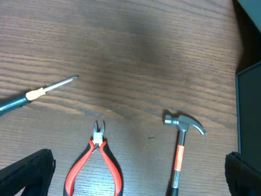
* **fingertip proximity the pliers at pixel <111, 165> or the dark-handled screwdriver at pixel <20, 100>:** The pliers.
* **the hammer at pixel <181, 144> L/R of the gripper:** Right.
* **remaining stroke from the gripper tips to the hammer at pixel <181, 144>:** 13.2 cm.
